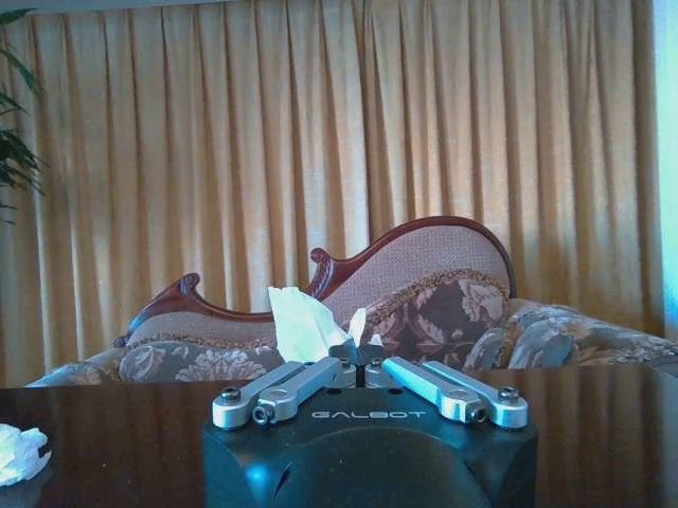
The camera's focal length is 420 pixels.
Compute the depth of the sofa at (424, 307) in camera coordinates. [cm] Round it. Roughly 148 centimeters.
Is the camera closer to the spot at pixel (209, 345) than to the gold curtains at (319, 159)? yes
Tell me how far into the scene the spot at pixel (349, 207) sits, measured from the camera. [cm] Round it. About 227 centimeters.
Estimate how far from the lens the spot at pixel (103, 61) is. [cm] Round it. I'd estimate 230 centimeters.
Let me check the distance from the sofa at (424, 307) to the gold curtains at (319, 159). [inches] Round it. My estimate is 45 inches.
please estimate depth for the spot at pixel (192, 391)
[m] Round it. The camera is 0.55 meters from the spot at pixel (192, 391).
